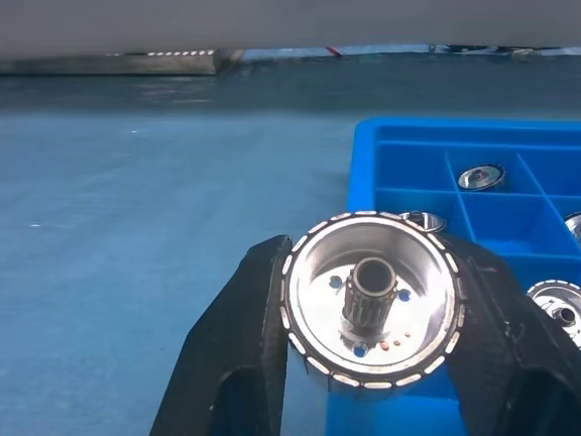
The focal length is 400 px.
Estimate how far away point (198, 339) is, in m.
0.066
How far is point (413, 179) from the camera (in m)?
0.286
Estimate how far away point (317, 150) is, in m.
0.385
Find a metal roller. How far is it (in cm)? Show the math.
Pixel: (370, 311)
Opposite edges: (331, 220), (412, 382)
Size in the image = √((412 - 331)² + (382 - 220)²) = 181 px
Actual size ≈ 3.8 cm
Distance from the camera = focal length · actual size / size in the image = 400 · 3.8 / 181 = 8.4 cm
